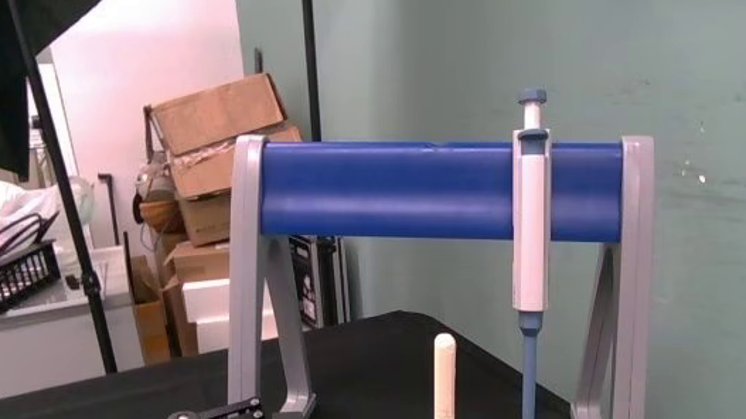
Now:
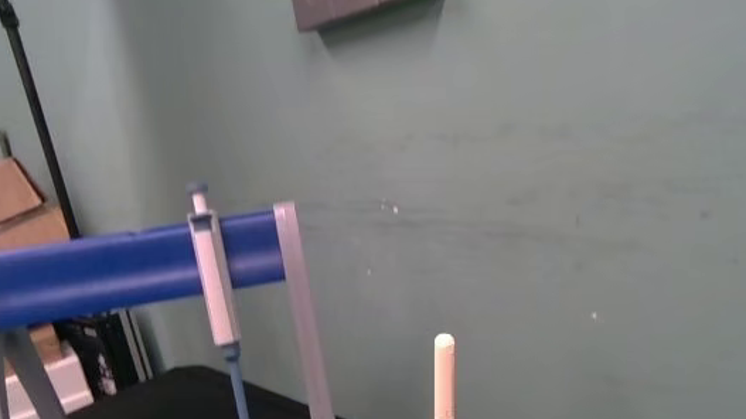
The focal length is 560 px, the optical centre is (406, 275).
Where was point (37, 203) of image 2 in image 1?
[279, 119]
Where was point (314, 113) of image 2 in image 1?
[616, 45]
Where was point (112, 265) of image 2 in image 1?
[404, 180]
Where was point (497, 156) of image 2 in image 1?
out of view
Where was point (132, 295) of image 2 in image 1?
[419, 223]
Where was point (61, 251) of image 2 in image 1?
[349, 153]
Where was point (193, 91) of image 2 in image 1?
[462, 12]
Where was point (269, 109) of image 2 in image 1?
[554, 37]
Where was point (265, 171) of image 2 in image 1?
hidden
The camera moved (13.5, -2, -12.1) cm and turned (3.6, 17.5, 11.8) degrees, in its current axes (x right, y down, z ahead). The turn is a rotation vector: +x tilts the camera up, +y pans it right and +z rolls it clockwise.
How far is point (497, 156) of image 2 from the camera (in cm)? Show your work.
Same point in image 1: out of view, so can't triangulate
Estimated depth ≈ 74.2 cm
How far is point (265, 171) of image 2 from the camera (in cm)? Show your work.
Same point in image 1: hidden, so can't triangulate
Estimated depth ≈ 107.4 cm
